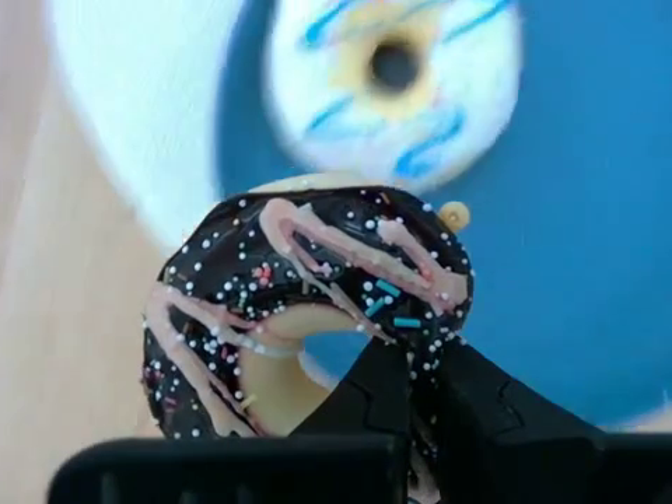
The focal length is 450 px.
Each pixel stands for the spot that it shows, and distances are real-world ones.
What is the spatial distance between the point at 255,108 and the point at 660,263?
155 mm

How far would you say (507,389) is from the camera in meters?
0.07

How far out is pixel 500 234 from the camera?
16.6 cm

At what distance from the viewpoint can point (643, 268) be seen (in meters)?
0.15

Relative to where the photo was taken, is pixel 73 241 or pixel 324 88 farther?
pixel 73 241

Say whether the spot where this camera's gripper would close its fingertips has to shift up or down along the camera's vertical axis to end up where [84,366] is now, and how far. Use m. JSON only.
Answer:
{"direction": "down", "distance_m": 0.038}

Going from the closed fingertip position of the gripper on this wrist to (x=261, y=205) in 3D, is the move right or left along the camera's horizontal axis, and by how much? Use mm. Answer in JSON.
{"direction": "left", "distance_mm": 33}

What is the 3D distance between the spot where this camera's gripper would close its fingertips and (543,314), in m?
0.08

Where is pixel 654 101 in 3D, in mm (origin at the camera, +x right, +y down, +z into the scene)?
(107, -51, 145)

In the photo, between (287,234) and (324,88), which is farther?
(324,88)

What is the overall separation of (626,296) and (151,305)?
0.510 ft

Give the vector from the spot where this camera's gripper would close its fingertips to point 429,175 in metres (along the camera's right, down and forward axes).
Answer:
(0.015, -0.046, 0.045)

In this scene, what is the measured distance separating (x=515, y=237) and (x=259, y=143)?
102 mm

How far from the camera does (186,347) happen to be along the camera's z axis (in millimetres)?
103

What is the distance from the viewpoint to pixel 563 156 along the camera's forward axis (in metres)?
0.16

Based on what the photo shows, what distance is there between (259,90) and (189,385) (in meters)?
0.11

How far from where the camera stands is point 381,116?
0.15 metres

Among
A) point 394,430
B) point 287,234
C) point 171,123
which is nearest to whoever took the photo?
point 394,430

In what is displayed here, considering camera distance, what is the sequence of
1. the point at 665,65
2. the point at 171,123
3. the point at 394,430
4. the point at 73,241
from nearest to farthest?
the point at 394,430, the point at 665,65, the point at 171,123, the point at 73,241

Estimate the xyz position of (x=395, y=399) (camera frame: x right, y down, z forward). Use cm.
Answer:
(0.9, 2.2, 6.7)

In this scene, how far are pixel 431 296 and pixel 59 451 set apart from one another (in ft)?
0.82

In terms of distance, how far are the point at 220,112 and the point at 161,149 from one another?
52mm

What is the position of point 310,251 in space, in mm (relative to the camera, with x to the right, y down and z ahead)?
(-5, 0, 93)

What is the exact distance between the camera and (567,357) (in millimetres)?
162

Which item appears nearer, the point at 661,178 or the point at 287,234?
the point at 287,234

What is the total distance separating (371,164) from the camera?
0.495 ft

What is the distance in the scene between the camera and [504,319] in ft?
0.55
